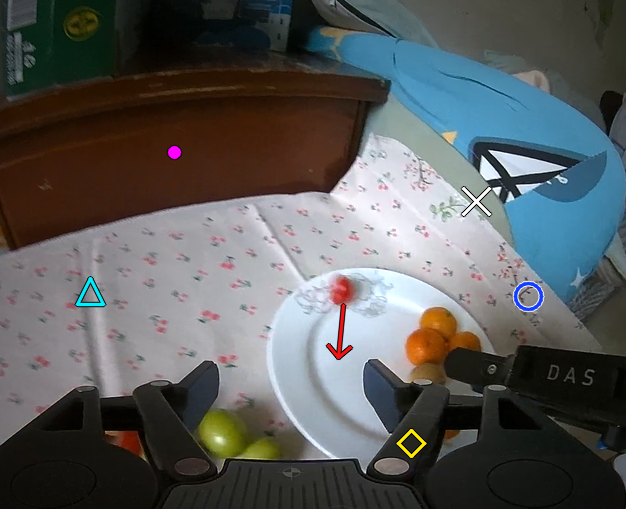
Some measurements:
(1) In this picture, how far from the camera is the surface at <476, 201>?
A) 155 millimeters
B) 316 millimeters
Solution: B) 316 millimeters
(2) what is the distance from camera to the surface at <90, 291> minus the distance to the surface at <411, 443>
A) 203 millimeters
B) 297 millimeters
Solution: A) 203 millimeters
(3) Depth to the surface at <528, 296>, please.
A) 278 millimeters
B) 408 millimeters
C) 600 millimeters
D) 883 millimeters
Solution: A) 278 millimeters
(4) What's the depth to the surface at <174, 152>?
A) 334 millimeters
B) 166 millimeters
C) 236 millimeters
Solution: A) 334 millimeters
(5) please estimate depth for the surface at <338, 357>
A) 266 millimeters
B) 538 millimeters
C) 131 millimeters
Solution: A) 266 millimeters
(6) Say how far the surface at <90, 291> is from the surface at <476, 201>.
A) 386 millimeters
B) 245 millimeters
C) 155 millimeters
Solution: A) 386 millimeters
